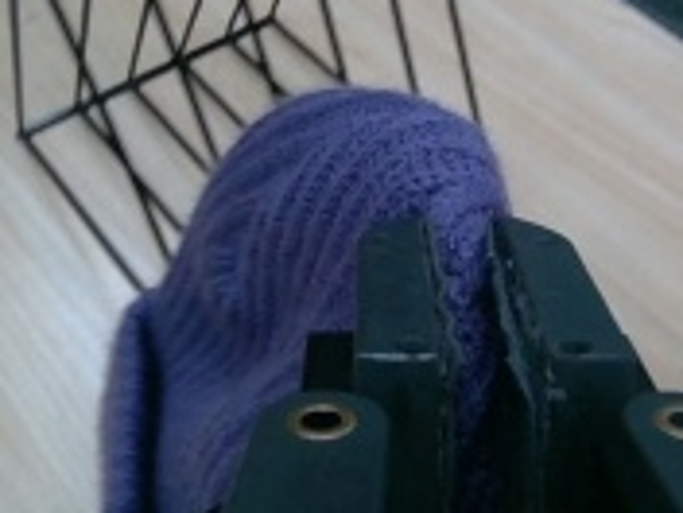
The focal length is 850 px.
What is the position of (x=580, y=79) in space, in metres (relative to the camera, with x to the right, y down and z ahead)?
(0.138, -0.102, 0.477)

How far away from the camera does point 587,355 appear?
75 mm

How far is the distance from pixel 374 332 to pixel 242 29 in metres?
0.432

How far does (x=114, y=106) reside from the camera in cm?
45.2

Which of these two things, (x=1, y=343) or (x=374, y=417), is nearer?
(x=374, y=417)

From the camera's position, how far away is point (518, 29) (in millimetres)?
500

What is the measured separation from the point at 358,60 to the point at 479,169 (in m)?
0.370

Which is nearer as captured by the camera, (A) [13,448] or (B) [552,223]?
(A) [13,448]

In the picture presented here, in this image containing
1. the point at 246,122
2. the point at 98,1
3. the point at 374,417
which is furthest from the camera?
the point at 98,1

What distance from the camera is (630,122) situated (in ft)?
1.506

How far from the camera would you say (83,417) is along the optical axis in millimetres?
352

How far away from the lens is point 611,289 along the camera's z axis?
39.5 cm

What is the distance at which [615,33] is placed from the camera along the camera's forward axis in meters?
0.502

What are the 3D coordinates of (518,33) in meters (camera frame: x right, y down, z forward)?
(0.107, -0.134, 0.498)

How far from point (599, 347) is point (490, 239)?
0.115 feet

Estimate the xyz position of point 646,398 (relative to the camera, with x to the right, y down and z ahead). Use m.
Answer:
(0.026, 0.012, 0.072)

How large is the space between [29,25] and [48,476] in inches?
10.68

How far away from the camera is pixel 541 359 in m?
0.078

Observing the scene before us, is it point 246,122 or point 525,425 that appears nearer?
point 525,425

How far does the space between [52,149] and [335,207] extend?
34.3cm

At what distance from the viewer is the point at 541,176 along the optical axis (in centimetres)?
43.4

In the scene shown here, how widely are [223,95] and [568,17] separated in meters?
0.217

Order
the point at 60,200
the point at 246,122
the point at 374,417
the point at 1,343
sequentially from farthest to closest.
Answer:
1. the point at 246,122
2. the point at 60,200
3. the point at 1,343
4. the point at 374,417
